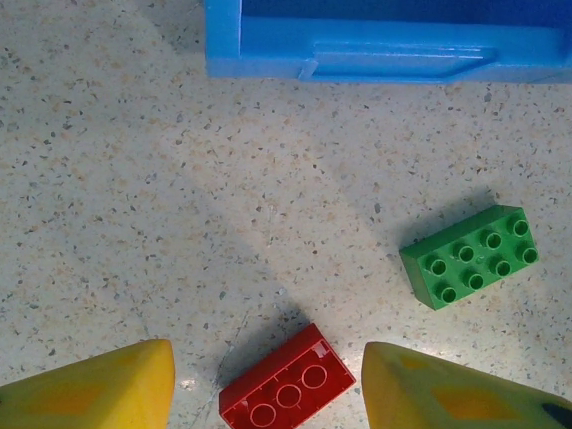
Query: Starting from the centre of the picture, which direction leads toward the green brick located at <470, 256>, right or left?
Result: right
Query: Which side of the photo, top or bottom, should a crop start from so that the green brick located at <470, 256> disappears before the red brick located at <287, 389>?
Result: top
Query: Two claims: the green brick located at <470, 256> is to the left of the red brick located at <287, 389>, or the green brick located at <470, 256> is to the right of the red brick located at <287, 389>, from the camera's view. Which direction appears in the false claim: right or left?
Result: left
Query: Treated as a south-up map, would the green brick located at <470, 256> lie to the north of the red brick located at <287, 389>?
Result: no
